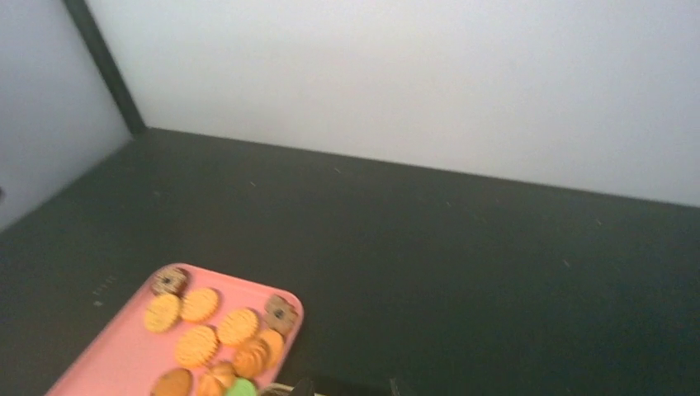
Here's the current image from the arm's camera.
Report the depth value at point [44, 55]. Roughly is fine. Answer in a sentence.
Seen from the camera, point [44, 55] lies at a depth of 661 millimetres.
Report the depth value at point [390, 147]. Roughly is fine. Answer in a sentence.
Seen from the camera, point [390, 147] lies at a depth of 676 millimetres.
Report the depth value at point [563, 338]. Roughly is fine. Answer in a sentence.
Seen from the camera, point [563, 338] lies at a depth of 392 millimetres.
